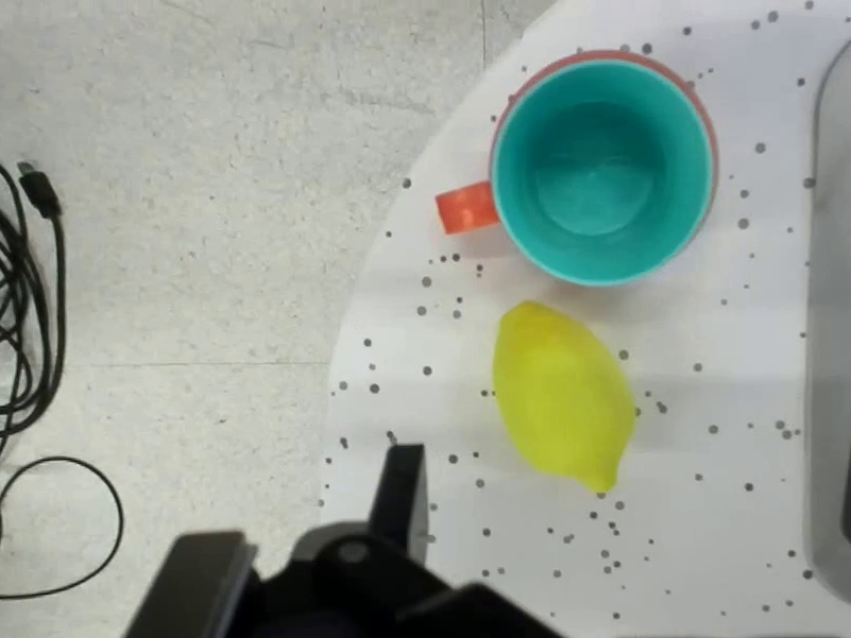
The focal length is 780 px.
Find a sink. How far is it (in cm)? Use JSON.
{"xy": [836, 320], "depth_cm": 23.9}
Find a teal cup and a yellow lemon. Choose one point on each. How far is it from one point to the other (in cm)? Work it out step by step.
Teal cup: pixel (598, 175), depth ≈ 23.6 cm
Yellow lemon: pixel (561, 397), depth ≈ 22.1 cm
Gap in the image plane ≈ 6.8 cm
Depth gap = 23.6 − 22.1 = 1.5 cm
Distance = √(gap in the image plane² + depth gap²) = √(6.8² + 1.5²) = 7.0 cm
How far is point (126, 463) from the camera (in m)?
0.90
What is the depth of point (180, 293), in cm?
84.5
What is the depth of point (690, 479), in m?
0.26
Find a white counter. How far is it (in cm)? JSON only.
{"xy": [731, 520], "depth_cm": 25.8}
